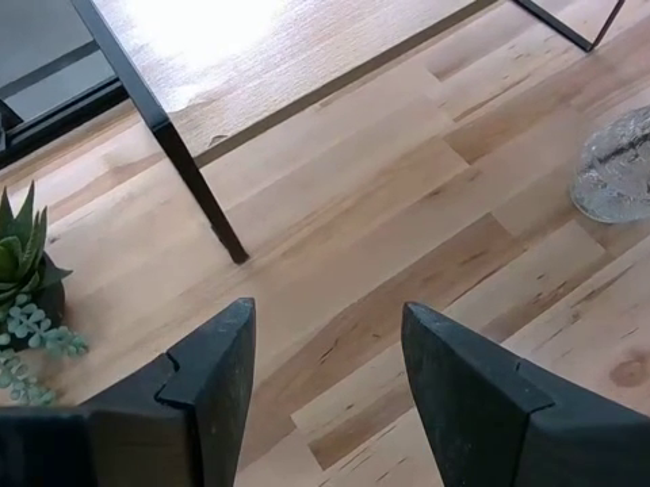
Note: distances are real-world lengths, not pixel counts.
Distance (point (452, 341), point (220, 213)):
23.5 cm.
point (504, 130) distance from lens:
41.6 cm.
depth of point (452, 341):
8.3 cm.
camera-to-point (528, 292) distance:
35.2 cm.
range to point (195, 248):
38.1 cm.
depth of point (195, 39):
27.7 cm.
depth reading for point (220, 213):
29.4 cm.
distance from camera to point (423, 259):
36.8 cm.
